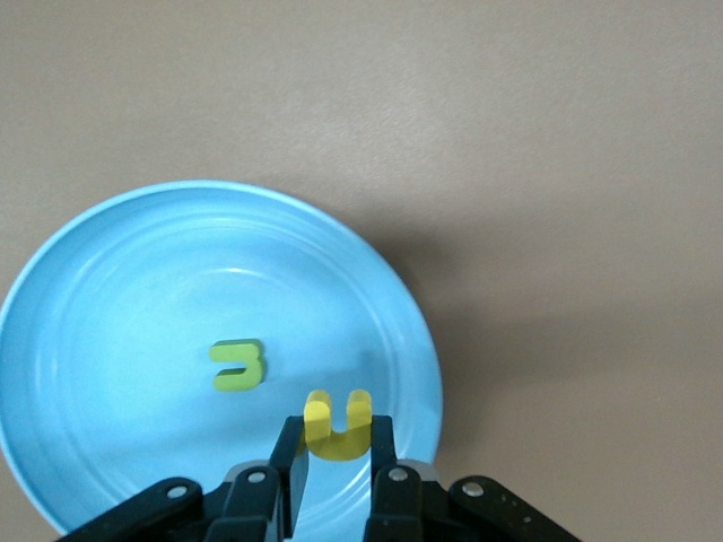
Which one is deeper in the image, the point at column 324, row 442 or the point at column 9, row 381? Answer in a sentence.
The point at column 9, row 381 is the farther one.

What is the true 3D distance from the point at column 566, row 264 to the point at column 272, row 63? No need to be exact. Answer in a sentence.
They're about 160 mm apart.

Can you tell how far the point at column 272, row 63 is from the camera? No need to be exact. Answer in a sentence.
It's 187 mm away.

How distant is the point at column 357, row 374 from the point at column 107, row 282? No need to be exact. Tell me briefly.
Around 121 mm, point to point.

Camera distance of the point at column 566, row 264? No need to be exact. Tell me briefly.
Close to 204 mm.

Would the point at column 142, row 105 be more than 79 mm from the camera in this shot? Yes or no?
Yes

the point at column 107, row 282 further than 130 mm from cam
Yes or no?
Yes

